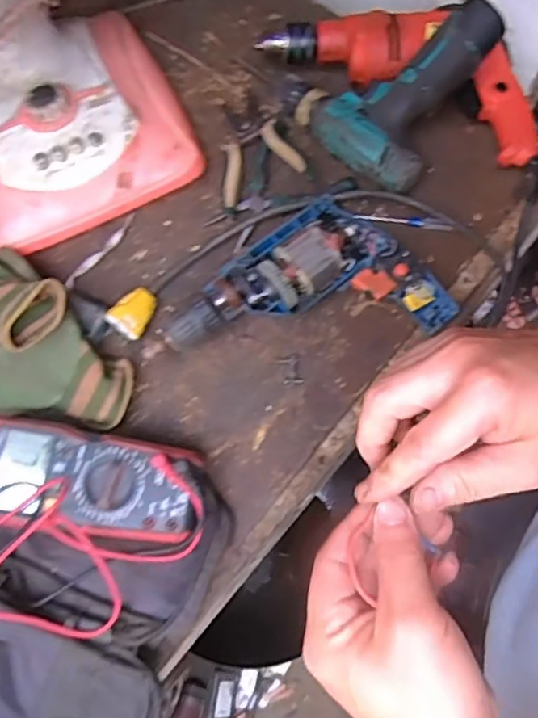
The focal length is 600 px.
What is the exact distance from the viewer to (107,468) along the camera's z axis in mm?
509

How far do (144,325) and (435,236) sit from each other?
30.6 centimetres

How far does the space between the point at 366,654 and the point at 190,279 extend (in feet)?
1.36

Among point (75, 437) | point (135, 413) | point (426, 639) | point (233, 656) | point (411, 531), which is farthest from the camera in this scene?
point (233, 656)

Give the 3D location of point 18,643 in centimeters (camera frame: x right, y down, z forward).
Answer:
(-19.7, 22.5, 49.6)

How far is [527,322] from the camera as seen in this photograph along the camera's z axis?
1.36 metres

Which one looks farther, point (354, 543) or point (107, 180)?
point (107, 180)

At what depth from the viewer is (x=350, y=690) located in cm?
27.6

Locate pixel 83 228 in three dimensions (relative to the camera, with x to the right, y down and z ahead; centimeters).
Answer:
(-18.6, -13.2, 61.0)

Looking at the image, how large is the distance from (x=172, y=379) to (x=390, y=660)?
360mm

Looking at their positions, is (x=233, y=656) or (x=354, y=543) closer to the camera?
(x=354, y=543)

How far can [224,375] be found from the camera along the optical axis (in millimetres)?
574

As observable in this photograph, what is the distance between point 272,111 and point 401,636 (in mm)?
548

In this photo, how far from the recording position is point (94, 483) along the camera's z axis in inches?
20.01

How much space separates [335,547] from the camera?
0.31 m

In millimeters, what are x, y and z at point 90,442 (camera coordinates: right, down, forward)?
(-149, 70, 515)

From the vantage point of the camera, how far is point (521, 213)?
1.994ft

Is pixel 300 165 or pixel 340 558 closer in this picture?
pixel 340 558

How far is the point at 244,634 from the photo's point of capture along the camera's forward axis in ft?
2.36

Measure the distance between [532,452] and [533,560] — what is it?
157 millimetres

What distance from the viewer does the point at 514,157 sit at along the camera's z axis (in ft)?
1.94

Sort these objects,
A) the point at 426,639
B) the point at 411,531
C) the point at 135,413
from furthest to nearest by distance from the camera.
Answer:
the point at 135,413 > the point at 411,531 > the point at 426,639

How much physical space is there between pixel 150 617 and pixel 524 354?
1.217ft
